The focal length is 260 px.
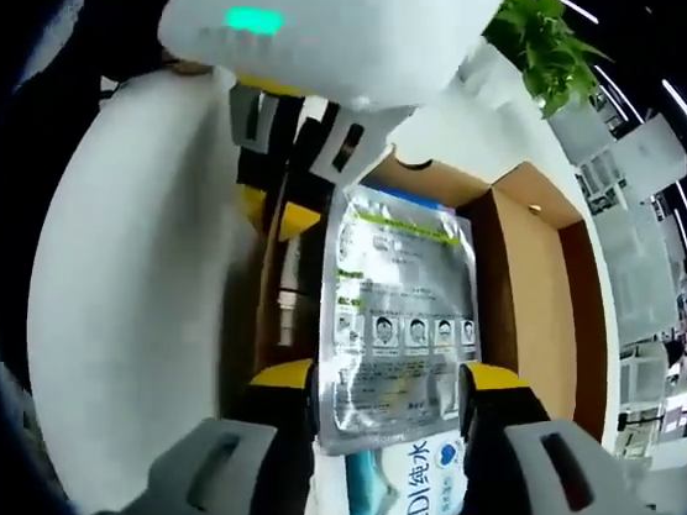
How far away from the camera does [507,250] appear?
0.16 metres

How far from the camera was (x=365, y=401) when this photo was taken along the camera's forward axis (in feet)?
0.40

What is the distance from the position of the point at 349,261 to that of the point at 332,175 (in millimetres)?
49

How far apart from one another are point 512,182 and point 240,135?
200mm

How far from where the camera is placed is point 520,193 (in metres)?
0.18

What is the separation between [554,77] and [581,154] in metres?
1.19

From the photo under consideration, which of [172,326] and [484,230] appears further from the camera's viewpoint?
[484,230]

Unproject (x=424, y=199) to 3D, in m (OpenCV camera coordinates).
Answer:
(0.063, -0.046, 0.194)

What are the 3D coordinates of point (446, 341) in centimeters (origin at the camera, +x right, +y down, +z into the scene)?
(6.5, 5.5, 15.2)

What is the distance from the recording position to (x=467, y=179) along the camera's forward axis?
0.18 metres

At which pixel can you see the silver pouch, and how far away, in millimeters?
(397, 318), 146 millimeters

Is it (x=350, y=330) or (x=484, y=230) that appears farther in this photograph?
(x=484, y=230)

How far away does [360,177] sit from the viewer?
0.12 m

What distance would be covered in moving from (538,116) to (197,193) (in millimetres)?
1092

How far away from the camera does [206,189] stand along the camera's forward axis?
19.6 cm

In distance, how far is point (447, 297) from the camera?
6.44 inches

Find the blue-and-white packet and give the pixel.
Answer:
(399, 490)

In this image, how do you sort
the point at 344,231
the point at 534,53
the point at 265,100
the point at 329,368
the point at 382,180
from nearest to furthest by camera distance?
1. the point at 265,100
2. the point at 329,368
3. the point at 344,231
4. the point at 382,180
5. the point at 534,53

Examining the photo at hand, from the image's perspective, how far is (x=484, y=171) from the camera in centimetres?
34.3
